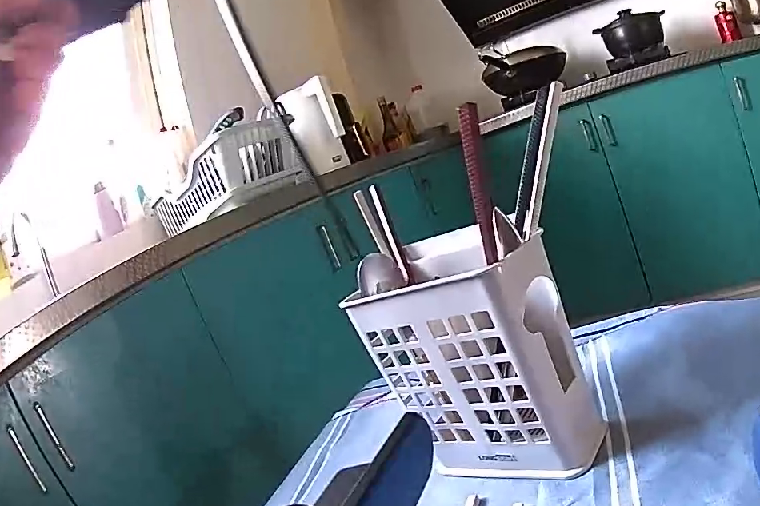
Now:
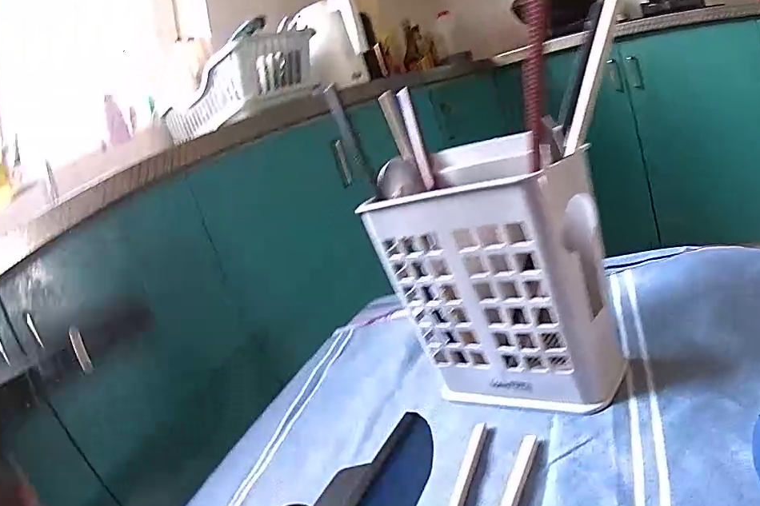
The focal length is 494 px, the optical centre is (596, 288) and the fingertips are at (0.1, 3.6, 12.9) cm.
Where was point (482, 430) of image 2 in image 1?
[474, 500]
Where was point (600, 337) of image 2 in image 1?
[574, 407]
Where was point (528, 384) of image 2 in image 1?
[512, 456]
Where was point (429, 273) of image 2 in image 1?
[410, 361]
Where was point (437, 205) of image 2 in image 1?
[409, 299]
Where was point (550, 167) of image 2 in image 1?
[505, 257]
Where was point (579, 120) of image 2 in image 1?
[534, 203]
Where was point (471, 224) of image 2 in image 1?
[442, 315]
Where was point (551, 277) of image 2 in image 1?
[518, 359]
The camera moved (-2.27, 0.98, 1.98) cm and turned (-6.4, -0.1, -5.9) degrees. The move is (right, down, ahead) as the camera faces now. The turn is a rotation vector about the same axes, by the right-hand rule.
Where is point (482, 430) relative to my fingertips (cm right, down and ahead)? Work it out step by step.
Match in image 1: (474, 500)
Lens distortion: too large to triangulate
Estimated depth ≈ 30.8 cm
Right of the camera ≈ -7.5 cm
Down from the camera ≈ 9.3 cm
From the fingertips = (right, down, depth) - fingertips = (-7.5, 9.3, 30.8) - (0.1, 3.6, 12.9) = (-7.6, 5.7, 17.9) cm
Would the fingertips close on that exact spot? no
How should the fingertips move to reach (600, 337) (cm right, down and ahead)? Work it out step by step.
Match in image 1: (574, 407)
Lens distortion: small
With the camera's turn undone = (574, 407) rotated by (6.4, 0.1, 5.9) degrees = (566, 347)
Shift in x = 566 - 600 = -34 px
Pixels from centre = 566 - 596 = -30 px
Depth = (focal length * move right - pixels from centre * move ahead) / shift = (494 * (-2.27) - (-30) * 1.98) / (-34) = (-1121.38 - (-59.4)) / (-34) = -1061.98 / (-34) = 31.2 cm
Right of the camera = (x - centre x) * depth / focal length = (600 - 596) * 31.2 / 494 = 0.3 cm
Down from the camera = (y - centre y) * depth / focal length = (337 - 288) * 31.2 / 494 = 3.1 cm
From the fingertips = (right, down, depth) - fingertips = (0.3, 3.1, 31.2) - (0.1, 3.6, 12.9) = (0.2, -0.5, 18.3) cm
Would the fingertips close on that exact spot? no
